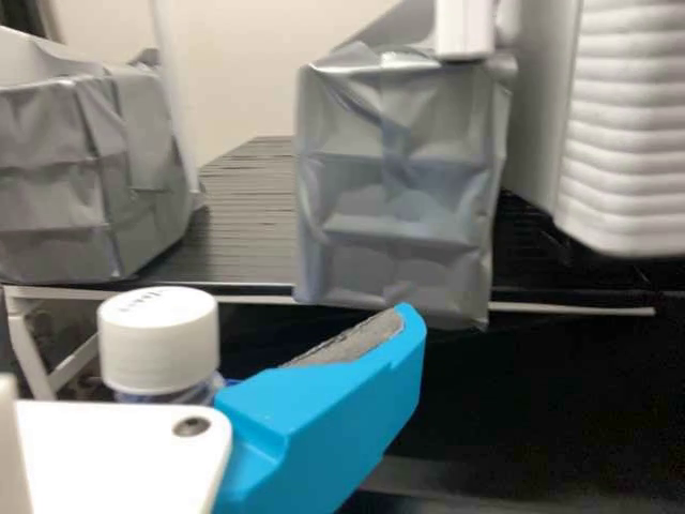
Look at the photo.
bottle position in the image ... 158,337
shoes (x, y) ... shoes not found
